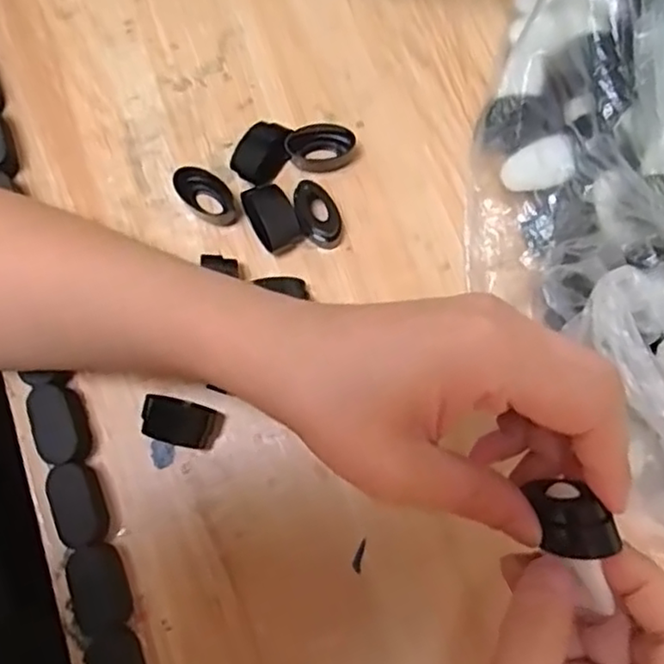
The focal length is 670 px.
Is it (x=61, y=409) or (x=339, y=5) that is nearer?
(x=61, y=409)

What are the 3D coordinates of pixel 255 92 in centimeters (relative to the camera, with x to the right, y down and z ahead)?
(-4.1, -12.8, 35.4)

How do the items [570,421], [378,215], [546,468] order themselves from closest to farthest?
[570,421]
[546,468]
[378,215]

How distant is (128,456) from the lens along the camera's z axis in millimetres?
315

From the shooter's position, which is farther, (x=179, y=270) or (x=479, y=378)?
(x=179, y=270)

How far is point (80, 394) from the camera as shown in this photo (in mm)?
319

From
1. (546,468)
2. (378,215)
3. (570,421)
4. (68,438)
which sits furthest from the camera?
(378,215)

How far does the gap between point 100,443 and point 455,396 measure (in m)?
0.192

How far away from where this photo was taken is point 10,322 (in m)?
0.260

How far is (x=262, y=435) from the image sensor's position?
0.317 m

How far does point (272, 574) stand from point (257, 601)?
0.013 m

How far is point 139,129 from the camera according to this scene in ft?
1.145

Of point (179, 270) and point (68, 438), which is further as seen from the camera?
point (68, 438)

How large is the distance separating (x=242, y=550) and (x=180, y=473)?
0.150ft

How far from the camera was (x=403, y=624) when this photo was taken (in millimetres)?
296

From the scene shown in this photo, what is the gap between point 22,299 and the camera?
9.90 inches

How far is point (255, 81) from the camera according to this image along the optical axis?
35.5 cm

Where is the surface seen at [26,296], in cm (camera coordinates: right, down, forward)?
(-11.6, -1.4, 25.1)

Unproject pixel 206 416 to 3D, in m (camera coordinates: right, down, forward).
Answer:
(-0.059, 0.039, 0.310)

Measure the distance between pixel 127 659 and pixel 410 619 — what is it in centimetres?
12.5

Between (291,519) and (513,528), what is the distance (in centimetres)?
12.4

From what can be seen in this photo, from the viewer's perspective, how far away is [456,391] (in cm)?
19.3

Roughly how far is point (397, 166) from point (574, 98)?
3.62 inches
